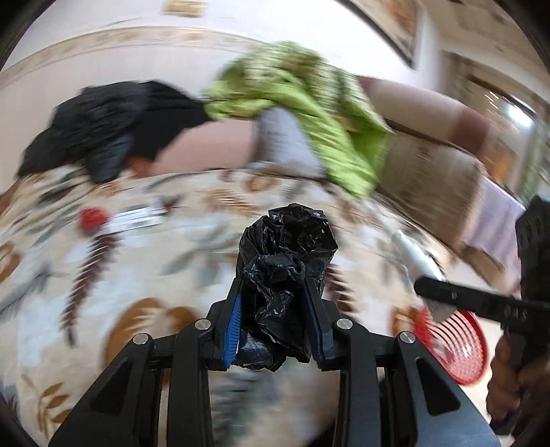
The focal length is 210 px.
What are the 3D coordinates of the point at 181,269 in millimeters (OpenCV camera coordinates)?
(-136, 59, 287)

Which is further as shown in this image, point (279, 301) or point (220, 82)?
point (220, 82)

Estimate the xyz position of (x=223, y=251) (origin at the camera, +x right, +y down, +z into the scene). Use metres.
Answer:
(-0.082, 0.037, 0.340)

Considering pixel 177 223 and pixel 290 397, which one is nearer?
pixel 290 397

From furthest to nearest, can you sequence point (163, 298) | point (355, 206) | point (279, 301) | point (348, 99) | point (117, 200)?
point (348, 99) > point (355, 206) > point (117, 200) > point (163, 298) > point (279, 301)

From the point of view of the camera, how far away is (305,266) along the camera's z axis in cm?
11.7

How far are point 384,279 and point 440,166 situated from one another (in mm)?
550

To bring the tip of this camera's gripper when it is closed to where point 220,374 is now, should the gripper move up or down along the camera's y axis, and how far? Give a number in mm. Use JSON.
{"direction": "down", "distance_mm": 111}

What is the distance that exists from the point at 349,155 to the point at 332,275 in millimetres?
603

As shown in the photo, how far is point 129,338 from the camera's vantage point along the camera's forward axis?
171mm

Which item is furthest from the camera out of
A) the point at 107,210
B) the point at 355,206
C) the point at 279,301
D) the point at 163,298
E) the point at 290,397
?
the point at 355,206

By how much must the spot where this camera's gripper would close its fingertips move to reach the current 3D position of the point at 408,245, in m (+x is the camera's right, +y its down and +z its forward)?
(0.125, -0.020, 0.037)

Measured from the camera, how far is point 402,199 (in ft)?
2.286

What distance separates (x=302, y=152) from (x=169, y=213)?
0.493 meters

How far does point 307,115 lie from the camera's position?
0.707m

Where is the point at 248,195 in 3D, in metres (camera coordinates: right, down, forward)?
(-0.065, -0.087, 0.541)

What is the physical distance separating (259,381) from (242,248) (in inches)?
5.98

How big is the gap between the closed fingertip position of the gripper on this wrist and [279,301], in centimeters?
3.4

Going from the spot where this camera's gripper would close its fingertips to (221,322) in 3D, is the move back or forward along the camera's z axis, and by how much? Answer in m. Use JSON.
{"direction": "back", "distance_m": 0.051}

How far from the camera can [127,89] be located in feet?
1.453

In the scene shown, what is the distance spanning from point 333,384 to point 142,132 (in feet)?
2.477

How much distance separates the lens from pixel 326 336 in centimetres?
7.1

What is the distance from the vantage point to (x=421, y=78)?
5.266 ft

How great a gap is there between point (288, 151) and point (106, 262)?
616 mm

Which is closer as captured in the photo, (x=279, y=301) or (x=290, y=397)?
(x=279, y=301)

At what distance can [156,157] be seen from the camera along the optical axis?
1.871ft

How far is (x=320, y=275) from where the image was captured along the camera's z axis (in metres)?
0.119
